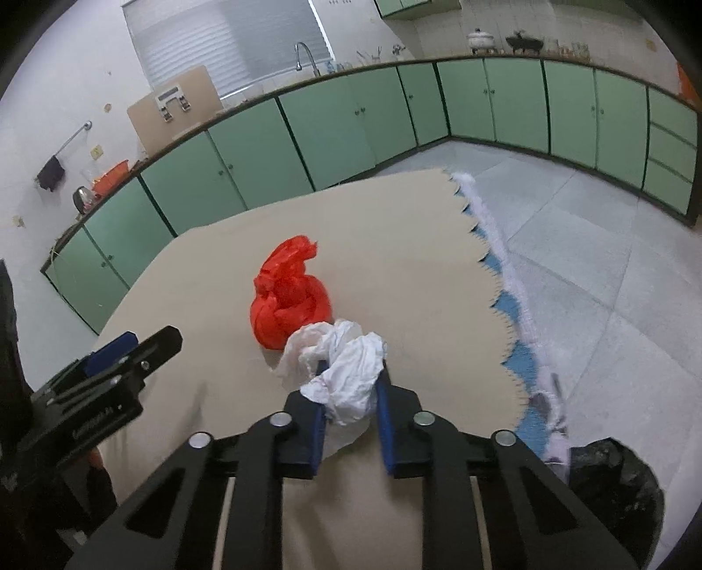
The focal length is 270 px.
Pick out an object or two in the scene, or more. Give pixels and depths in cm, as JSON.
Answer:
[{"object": "red bag", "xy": [288, 303], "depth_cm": 15.4}, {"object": "white crumpled paper", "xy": [347, 364], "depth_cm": 10.4}]

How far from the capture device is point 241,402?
0.152 meters

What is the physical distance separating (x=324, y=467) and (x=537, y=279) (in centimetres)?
90.0

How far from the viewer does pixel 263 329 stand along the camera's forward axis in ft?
0.501

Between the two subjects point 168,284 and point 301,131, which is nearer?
point 168,284

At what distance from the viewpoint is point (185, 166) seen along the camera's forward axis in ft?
3.642

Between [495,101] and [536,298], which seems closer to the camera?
[536,298]

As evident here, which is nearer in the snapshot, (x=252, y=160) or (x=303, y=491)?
(x=303, y=491)

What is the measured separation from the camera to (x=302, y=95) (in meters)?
1.218

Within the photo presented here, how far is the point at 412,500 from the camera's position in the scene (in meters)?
0.089

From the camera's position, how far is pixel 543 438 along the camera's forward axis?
8.4cm

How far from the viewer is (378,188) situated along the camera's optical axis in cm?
30.0

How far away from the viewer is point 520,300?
13.7cm

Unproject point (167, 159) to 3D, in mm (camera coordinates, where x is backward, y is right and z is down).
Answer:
(-1029, -968, -737)

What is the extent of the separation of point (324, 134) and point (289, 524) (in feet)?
5.719

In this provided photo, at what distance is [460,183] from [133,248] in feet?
5.311

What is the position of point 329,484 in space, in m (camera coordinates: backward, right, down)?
(-0.104, -0.010, 0.086)

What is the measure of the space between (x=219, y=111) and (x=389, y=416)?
5.938ft
